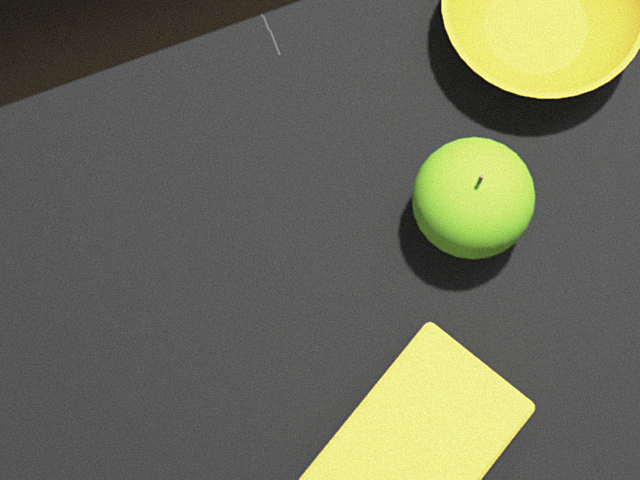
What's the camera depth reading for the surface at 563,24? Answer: Roughly 55.1 centimeters.
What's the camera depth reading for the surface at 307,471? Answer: Roughly 47.6 centimeters.
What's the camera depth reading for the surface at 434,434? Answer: Roughly 47.6 centimeters.
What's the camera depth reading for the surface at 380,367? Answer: Roughly 51.2 centimeters.
